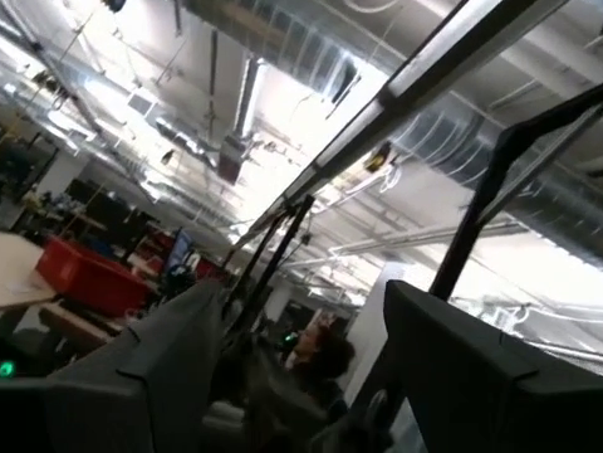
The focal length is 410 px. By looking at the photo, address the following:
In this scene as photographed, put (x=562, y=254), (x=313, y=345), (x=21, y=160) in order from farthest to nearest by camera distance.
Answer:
1. (x=21, y=160)
2. (x=562, y=254)
3. (x=313, y=345)

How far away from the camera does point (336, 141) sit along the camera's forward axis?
258.7 cm

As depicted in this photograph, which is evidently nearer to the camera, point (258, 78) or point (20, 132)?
point (258, 78)

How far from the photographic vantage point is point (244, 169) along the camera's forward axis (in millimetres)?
5229

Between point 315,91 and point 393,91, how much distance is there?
1.02 metres

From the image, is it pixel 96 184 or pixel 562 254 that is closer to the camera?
pixel 562 254

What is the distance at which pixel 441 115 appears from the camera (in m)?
2.60

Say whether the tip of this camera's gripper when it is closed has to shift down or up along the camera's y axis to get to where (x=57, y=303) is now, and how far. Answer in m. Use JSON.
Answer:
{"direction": "down", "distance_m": 0.326}

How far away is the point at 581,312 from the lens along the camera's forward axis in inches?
159.71

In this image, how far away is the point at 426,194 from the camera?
13.596 feet

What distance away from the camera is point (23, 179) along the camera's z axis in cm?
495.6

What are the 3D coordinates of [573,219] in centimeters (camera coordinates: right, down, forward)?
(176.5, -4.5, 277.4)

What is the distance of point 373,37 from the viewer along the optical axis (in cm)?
251.0

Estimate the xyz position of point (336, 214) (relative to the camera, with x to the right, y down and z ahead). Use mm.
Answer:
(447, -159, 5513)

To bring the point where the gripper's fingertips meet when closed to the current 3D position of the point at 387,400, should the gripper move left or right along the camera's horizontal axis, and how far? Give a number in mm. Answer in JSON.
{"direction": "right", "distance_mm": 165}

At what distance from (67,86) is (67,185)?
1.34m

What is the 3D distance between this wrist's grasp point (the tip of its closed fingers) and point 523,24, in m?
1.47

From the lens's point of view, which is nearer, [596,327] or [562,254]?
[562,254]

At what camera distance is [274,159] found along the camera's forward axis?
475.5 centimetres

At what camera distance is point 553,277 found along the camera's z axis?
152.34 inches

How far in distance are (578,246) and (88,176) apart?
5439 millimetres

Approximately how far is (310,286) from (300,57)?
331.9 cm

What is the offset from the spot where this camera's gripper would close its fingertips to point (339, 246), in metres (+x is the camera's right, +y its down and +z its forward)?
(0.491, 0.238, 5.344)

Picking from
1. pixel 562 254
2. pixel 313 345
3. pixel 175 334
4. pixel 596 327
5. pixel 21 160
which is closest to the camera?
pixel 175 334

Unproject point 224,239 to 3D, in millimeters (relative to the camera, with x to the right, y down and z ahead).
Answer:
(-1082, 183, 5589)

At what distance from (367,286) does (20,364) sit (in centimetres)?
413.6

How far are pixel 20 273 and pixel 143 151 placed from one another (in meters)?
4.00
